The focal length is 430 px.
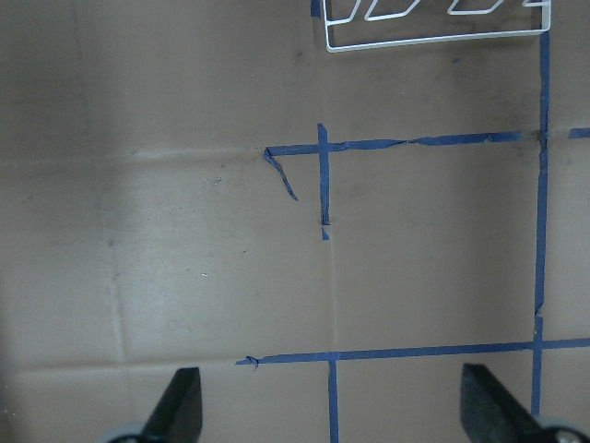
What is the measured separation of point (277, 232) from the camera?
482mm

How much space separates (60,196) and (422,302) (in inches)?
16.79

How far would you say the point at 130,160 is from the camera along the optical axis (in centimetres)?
47.2

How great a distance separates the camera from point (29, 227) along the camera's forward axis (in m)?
0.48

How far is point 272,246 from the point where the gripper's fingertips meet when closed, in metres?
0.33

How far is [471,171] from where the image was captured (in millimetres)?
470

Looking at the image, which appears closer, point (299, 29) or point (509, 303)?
point (299, 29)

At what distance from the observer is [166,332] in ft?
1.65

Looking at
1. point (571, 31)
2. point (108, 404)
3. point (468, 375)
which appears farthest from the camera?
point (108, 404)

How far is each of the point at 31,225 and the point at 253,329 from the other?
0.913 ft

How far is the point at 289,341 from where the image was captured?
502 mm

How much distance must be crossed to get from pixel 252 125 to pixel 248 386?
11.98 inches

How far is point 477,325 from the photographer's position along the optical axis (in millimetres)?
496

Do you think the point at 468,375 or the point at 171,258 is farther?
the point at 171,258

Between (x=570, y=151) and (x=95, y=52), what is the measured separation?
0.52m

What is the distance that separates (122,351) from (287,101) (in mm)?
346

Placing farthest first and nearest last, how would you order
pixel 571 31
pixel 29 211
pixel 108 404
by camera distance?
pixel 108 404, pixel 29 211, pixel 571 31

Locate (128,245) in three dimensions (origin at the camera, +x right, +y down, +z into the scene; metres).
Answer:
(-0.191, 0.027, 0.486)

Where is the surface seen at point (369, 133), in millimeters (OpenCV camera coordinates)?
(78, -95, 465)

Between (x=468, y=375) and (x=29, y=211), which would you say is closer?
(x=468, y=375)

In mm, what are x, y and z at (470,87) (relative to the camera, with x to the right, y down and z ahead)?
(185, -143, 456)

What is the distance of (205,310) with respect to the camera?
497mm

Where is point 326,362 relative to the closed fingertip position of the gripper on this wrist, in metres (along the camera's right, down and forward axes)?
(0.023, 0.108, 0.345)

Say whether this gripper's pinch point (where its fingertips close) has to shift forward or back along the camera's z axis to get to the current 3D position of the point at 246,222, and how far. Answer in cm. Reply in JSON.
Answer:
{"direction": "forward", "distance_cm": 32.1}

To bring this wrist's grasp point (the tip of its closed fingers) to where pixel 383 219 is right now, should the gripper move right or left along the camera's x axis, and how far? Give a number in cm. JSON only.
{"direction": "right", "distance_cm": 8.5}

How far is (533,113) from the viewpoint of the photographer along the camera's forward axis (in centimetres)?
46.0

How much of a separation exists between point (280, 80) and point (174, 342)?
32.2cm
